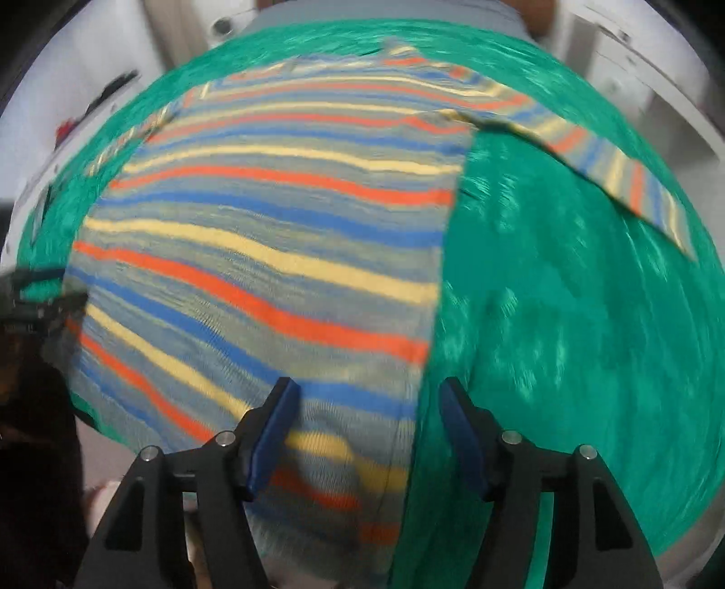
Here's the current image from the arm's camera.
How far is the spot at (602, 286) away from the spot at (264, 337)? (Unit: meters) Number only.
0.170
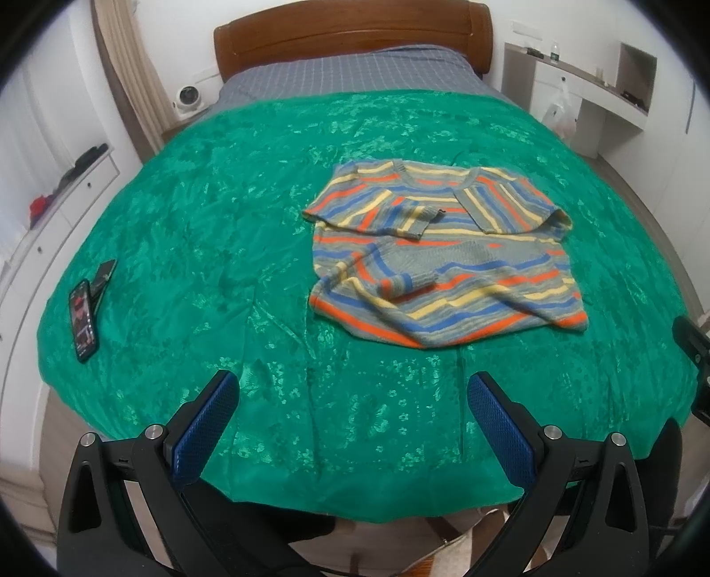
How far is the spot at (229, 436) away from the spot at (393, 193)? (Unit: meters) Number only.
0.401
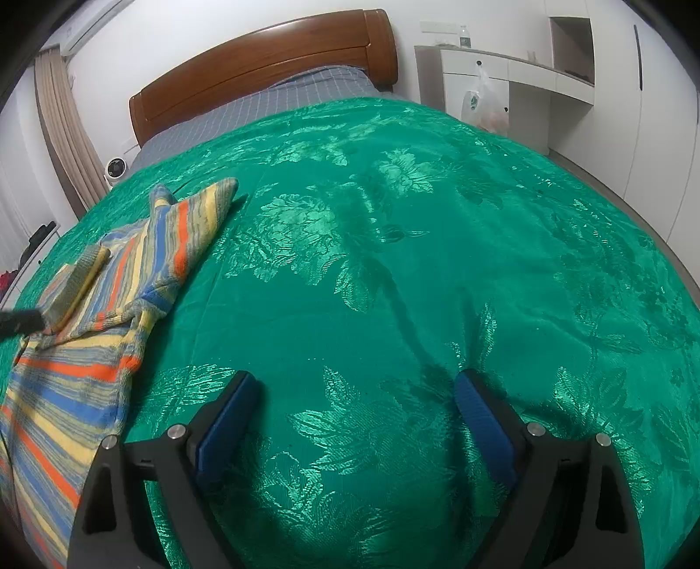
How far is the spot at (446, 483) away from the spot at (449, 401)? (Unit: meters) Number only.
0.032
